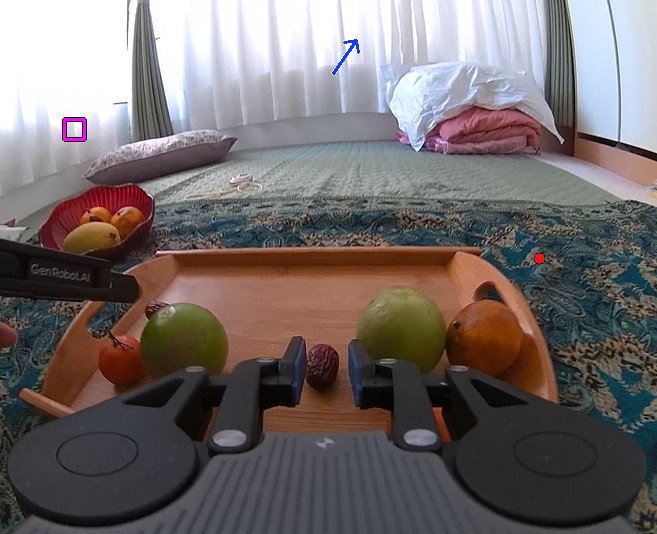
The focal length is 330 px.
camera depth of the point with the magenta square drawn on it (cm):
103
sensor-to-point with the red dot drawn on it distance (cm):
31
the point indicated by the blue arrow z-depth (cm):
131
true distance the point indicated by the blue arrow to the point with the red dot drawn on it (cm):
148
